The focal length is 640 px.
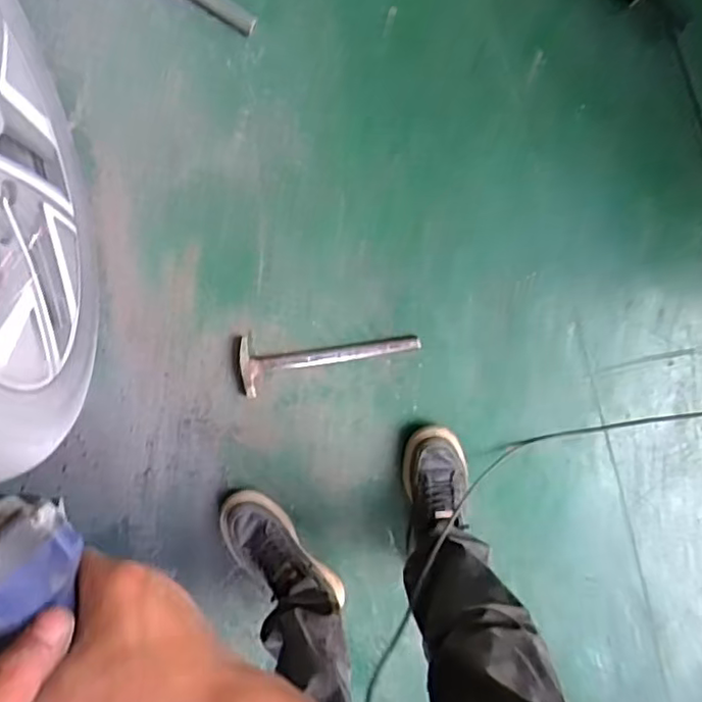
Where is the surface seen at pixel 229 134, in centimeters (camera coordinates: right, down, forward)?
(-19.1, -34.0, 100.8)

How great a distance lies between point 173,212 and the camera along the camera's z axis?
3.344 feet

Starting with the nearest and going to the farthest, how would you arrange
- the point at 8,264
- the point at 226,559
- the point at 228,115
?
the point at 8,264, the point at 228,115, the point at 226,559

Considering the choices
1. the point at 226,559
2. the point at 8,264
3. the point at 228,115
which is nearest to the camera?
the point at 8,264

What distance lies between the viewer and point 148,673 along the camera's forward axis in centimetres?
29.8

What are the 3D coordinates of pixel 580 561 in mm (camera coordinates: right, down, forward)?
(414, 380, 1159)

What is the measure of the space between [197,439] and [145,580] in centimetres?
74.9

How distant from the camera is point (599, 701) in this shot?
1180 millimetres

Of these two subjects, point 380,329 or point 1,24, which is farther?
point 380,329

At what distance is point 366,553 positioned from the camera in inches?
44.02

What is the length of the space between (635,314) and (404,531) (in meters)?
0.539

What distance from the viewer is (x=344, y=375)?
1.084 m

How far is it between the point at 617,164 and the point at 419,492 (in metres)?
0.619

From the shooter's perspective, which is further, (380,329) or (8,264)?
(380,329)

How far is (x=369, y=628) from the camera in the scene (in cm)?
111.2

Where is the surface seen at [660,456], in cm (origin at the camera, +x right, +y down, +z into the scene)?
(54.1, 18.4, 112.2)

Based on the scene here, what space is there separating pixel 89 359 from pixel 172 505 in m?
0.323

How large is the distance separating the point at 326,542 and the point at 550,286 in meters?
0.583

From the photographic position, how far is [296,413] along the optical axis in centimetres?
107.9

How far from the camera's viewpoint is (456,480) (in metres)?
1.061

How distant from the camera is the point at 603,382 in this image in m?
1.099

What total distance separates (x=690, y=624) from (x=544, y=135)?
92.4cm
